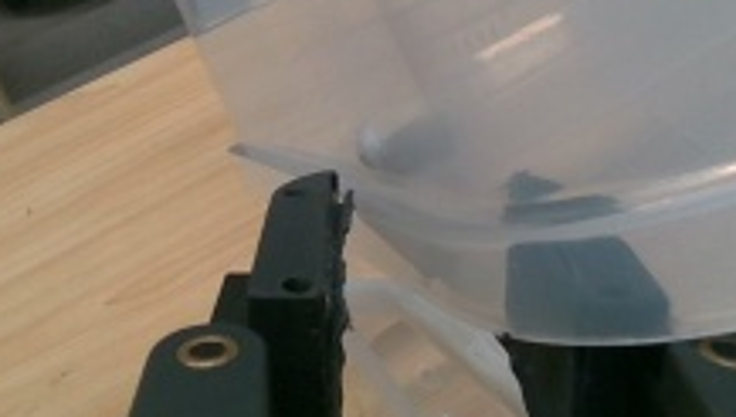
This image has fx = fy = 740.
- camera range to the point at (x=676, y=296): 7.5 centimeters
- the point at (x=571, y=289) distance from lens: 7.8 centimeters
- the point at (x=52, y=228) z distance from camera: 37.7 centimeters
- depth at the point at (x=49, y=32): 171.0 centimeters
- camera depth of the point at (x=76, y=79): 155.9 centimeters
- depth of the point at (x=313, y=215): 10.0 centimeters
